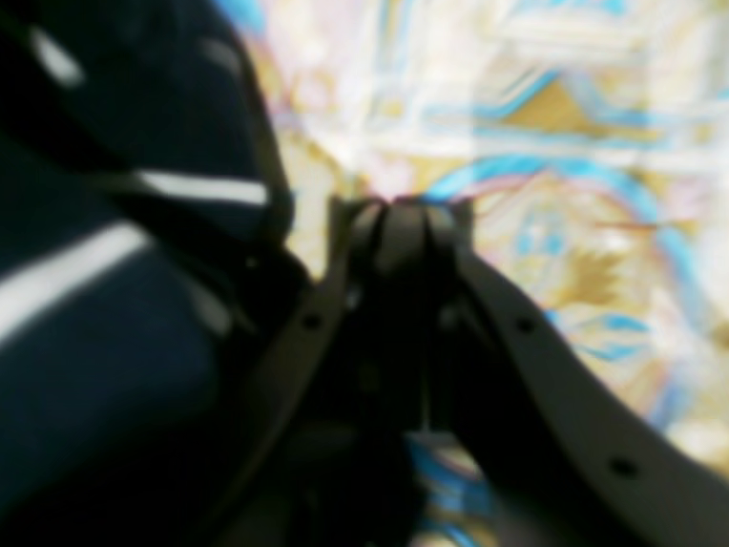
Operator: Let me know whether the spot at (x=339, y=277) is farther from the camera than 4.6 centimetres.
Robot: Yes.
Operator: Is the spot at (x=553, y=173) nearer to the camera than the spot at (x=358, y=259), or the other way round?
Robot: spot at (x=358, y=259)
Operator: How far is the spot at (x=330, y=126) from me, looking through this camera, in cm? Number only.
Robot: 12.2
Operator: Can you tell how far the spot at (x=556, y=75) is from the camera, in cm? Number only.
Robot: 11.8
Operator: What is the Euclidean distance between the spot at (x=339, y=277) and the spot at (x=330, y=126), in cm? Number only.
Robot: 4.3
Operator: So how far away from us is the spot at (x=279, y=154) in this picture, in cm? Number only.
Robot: 12.0
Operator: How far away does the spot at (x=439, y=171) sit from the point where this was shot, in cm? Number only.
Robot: 12.2
